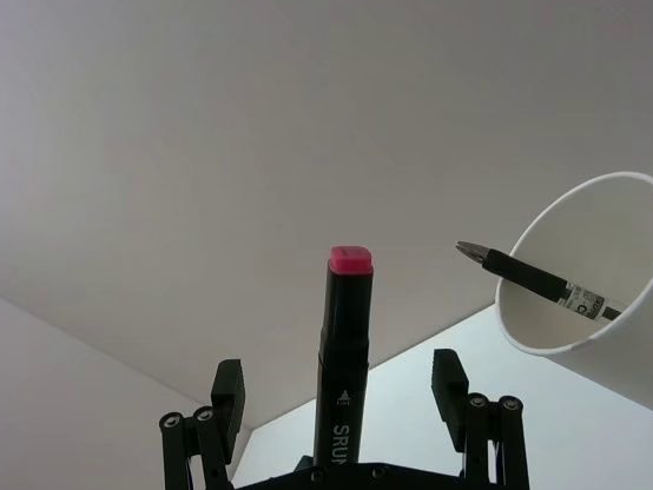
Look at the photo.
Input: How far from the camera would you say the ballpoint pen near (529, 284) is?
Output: 22.5 cm
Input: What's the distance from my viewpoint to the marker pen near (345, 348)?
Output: 14.5 cm
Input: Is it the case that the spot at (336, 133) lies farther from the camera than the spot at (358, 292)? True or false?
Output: true
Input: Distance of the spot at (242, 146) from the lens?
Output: 38.6 cm
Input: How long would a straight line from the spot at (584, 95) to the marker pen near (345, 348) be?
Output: 23.8 cm
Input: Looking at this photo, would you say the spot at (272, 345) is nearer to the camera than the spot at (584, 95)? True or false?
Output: false
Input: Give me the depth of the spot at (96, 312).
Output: 72.3 cm
